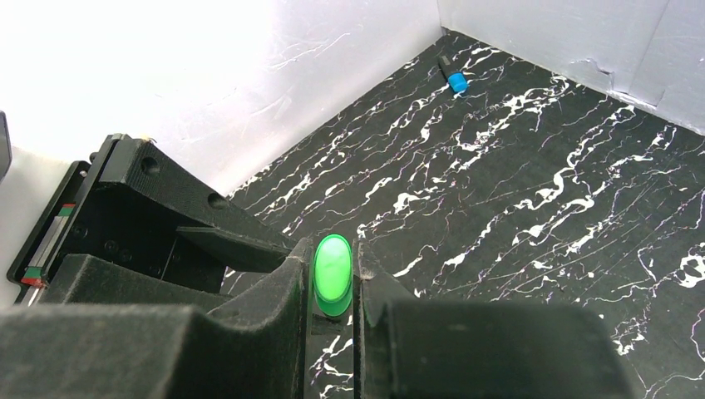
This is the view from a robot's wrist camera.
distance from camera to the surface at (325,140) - 68.4cm
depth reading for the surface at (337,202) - 59.5cm
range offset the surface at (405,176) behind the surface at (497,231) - 9.7cm
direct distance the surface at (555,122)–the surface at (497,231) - 21.1cm
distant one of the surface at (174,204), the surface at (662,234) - the surface at (662,234)
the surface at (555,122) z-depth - 55.1cm
